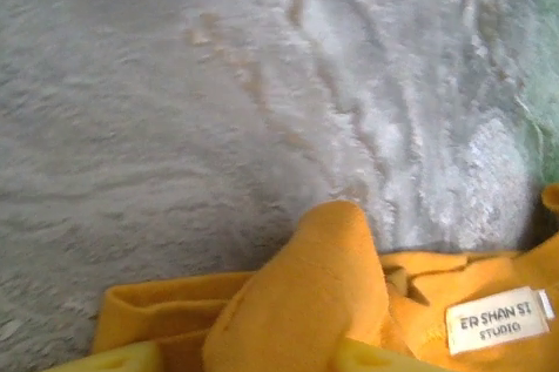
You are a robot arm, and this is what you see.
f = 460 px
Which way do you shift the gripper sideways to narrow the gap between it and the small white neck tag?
right
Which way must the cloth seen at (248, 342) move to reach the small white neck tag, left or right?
right
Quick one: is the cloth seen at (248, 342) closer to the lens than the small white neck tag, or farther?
closer
